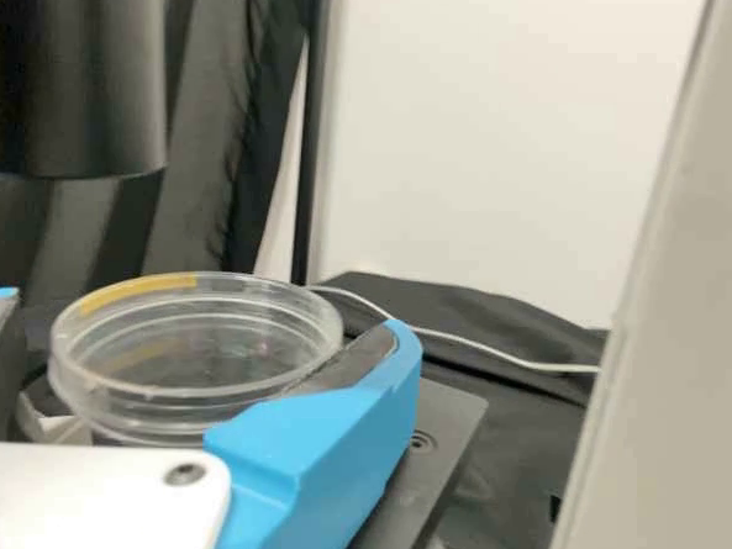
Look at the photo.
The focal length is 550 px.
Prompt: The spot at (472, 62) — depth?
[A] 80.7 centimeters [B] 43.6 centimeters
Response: [A] 80.7 centimeters

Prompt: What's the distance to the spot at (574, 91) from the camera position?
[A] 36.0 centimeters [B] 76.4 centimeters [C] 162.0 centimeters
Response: [B] 76.4 centimeters

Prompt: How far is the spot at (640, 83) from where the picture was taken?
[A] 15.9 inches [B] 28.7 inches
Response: [B] 28.7 inches

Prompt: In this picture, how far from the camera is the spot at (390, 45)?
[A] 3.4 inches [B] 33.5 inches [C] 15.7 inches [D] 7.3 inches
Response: [B] 33.5 inches

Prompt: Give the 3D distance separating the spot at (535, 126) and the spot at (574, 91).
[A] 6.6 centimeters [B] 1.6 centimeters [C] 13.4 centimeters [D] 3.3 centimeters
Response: [A] 6.6 centimeters

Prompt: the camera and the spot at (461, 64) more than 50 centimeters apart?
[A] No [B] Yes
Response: [B] Yes

